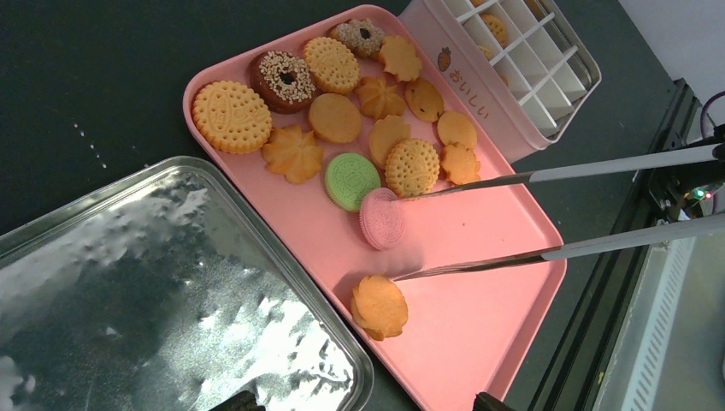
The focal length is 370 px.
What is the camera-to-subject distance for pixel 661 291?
432mm

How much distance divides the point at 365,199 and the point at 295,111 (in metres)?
0.076

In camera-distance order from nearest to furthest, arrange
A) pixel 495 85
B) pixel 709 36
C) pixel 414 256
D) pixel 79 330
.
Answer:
pixel 79 330, pixel 414 256, pixel 495 85, pixel 709 36

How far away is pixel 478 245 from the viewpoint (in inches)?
12.38

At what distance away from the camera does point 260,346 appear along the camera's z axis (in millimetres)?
205

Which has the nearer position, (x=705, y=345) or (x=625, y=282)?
(x=625, y=282)

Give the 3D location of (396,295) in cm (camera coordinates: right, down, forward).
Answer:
(2.0, 5.7, 24.1)

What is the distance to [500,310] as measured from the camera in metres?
0.306

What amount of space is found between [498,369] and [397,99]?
0.227 meters

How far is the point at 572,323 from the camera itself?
344 millimetres

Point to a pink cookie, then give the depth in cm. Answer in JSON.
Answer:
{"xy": [381, 220], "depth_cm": 26.1}

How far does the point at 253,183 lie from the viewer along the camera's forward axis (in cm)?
23.2

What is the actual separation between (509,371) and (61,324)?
0.281 meters

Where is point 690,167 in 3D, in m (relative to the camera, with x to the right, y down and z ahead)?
(0.442, -0.055, 0.501)

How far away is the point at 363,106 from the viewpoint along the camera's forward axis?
0.287m

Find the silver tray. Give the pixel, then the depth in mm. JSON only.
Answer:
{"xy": [172, 282], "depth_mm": 193}

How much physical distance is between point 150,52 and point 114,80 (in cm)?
2.9

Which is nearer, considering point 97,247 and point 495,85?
point 97,247

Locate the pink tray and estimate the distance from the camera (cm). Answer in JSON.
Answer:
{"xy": [479, 282], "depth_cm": 30.3}

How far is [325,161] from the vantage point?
26.3 centimetres

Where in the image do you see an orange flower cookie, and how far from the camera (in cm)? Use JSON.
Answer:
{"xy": [379, 306], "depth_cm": 23.4}
